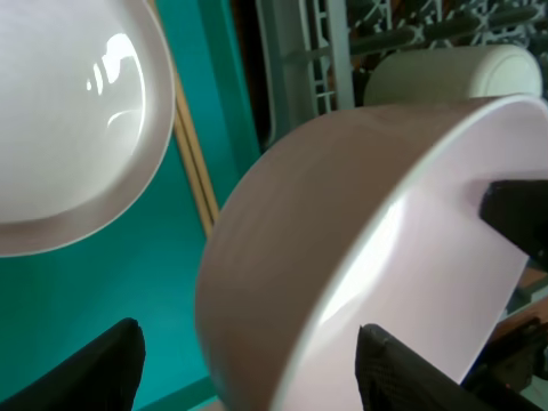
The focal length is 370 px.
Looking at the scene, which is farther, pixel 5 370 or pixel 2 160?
pixel 5 370

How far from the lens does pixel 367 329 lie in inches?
3.60

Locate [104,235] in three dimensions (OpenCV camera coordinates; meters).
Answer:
(-0.115, 0.021, 0.245)

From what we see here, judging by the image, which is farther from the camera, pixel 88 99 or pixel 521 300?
pixel 521 300

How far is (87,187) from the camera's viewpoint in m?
0.229

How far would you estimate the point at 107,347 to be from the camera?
2.85 inches

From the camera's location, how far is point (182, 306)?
0.926 ft

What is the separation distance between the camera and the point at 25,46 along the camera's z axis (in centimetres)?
19.9

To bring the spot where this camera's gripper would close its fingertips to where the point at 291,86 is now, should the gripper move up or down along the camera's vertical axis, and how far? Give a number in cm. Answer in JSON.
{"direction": "up", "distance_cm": 10.6}

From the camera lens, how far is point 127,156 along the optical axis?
0.236 meters

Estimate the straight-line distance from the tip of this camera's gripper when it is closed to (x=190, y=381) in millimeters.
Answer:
243

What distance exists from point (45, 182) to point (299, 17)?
180mm

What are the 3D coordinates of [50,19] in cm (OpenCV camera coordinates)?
(-12.7, -10.5, 20.1)

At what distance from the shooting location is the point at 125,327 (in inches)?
3.29

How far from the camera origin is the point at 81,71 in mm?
214

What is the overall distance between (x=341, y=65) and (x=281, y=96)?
5.6 centimetres

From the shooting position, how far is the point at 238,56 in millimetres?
247

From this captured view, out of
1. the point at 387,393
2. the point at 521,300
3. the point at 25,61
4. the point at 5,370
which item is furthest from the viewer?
the point at 521,300

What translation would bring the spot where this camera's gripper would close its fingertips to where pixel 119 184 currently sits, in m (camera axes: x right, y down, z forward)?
(-0.094, -0.048, 0.141)

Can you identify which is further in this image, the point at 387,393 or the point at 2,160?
the point at 2,160

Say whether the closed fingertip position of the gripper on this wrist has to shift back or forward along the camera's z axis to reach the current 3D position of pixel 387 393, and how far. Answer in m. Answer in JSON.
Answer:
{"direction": "back", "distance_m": 0.017}

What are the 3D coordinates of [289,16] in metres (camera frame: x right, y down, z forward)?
(0.008, -0.107, 0.210)

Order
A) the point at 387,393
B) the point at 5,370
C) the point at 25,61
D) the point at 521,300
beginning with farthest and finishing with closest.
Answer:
the point at 521,300, the point at 5,370, the point at 25,61, the point at 387,393

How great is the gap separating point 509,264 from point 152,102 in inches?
8.43

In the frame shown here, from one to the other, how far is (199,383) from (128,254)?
13.0cm

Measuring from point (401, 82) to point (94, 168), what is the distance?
0.680 feet

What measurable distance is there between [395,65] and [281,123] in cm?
9.3
